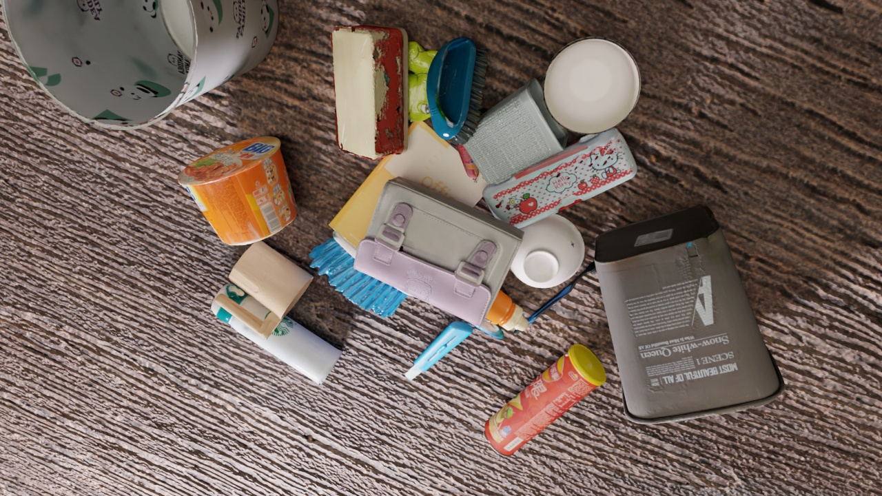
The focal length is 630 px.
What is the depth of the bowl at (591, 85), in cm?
79.1
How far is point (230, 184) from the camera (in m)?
0.86
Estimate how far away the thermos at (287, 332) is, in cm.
104.9
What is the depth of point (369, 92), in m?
0.80
